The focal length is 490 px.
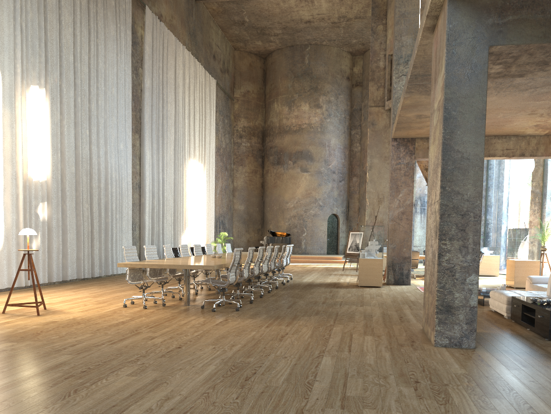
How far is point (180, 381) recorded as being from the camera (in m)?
3.87

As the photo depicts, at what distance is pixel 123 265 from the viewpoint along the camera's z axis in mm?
7681

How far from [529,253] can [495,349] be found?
57766 millimetres

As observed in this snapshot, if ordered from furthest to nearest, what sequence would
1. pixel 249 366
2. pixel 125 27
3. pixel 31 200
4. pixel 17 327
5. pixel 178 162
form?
pixel 178 162
pixel 125 27
pixel 31 200
pixel 17 327
pixel 249 366

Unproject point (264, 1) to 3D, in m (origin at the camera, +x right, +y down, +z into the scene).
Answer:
(-0.48, -8.92, 22.93)

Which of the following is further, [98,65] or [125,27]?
[125,27]

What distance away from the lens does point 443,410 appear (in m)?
3.27

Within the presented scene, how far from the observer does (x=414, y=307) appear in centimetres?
851

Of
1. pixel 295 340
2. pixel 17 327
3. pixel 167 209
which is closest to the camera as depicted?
pixel 295 340

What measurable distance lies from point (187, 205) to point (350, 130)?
12354 mm

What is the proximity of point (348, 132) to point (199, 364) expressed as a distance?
25108 millimetres

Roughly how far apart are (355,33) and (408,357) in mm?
23673

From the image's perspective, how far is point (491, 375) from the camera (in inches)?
165

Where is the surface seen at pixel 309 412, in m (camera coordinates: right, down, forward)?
(0.23, 1.40, 3.19)

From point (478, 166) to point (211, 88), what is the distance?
19.8 m

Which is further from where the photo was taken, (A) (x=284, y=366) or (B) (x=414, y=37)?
(B) (x=414, y=37)

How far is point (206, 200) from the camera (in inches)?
896

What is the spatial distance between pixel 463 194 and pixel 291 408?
10.8 feet

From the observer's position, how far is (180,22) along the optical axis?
20.4 m

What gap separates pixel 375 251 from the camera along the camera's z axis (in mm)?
23741

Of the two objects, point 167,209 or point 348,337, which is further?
point 167,209

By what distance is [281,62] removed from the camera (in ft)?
92.1

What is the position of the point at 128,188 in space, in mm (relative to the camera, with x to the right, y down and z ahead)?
(-4506, -565, 15244)
